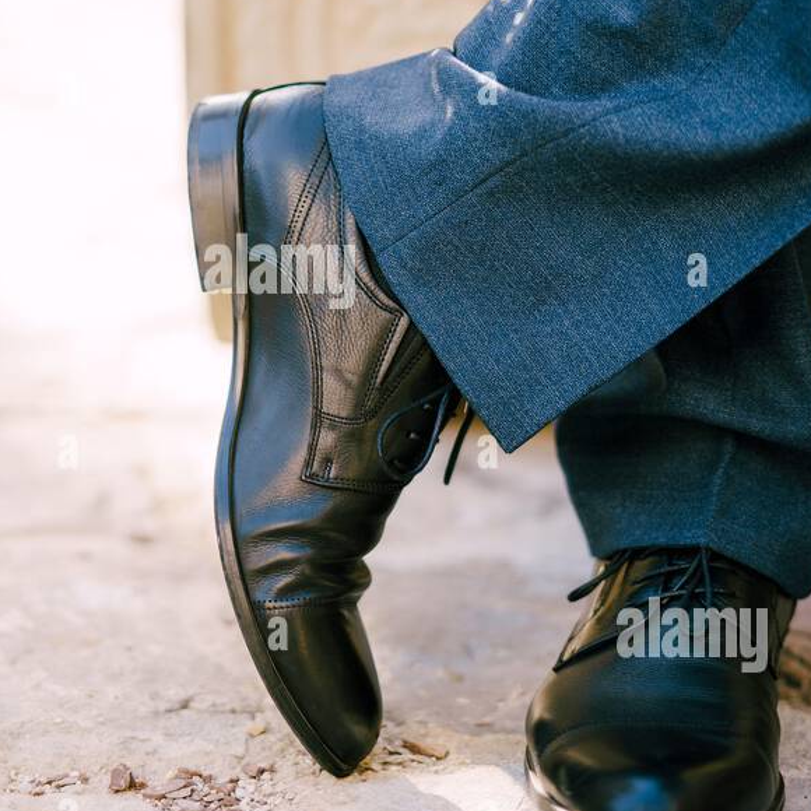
1. What's the real length of the black leather shoe at pixel [313, 406], longest dimension?
269 millimeters
2. Which is larger in absolute terms, the shoe heel at pixel [214, 186] or the shoe sole at pixel [218, 237]?
the shoe sole
3. Tell me how far into the scene the shoe heel at pixel [214, 186] sits, measured from the camera.
936 millimeters
4. Depth to the black leather shoe at pixel [313, 406], please.
915 millimeters
